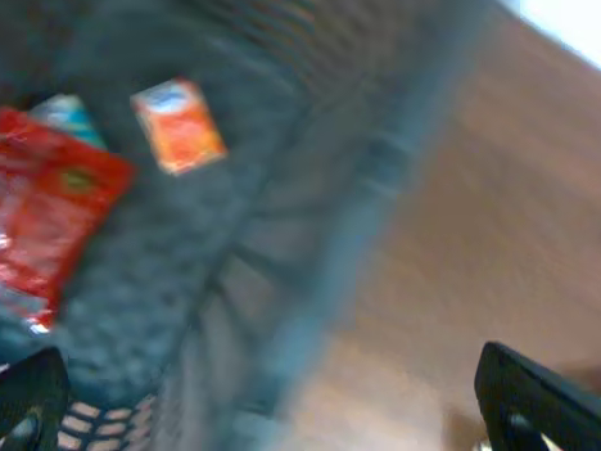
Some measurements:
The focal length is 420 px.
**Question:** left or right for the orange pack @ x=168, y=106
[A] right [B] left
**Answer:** [B] left

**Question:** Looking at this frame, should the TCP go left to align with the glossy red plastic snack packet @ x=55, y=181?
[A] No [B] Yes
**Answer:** [B] Yes

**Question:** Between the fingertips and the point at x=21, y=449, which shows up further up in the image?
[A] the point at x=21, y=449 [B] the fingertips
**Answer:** [B] the fingertips

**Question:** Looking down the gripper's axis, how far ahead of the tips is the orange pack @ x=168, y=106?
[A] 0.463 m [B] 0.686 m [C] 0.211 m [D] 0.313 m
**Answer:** [D] 0.313 m

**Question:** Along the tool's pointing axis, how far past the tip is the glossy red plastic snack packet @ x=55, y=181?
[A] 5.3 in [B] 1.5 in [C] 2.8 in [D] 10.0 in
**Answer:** [D] 10.0 in

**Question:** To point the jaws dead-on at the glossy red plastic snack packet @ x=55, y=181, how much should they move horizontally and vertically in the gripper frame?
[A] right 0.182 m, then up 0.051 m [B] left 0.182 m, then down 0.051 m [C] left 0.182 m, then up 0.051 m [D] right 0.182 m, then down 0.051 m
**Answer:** [B] left 0.182 m, then down 0.051 m

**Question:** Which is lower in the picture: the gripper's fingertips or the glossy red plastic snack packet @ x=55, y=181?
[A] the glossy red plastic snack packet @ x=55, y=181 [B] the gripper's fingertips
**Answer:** [B] the gripper's fingertips

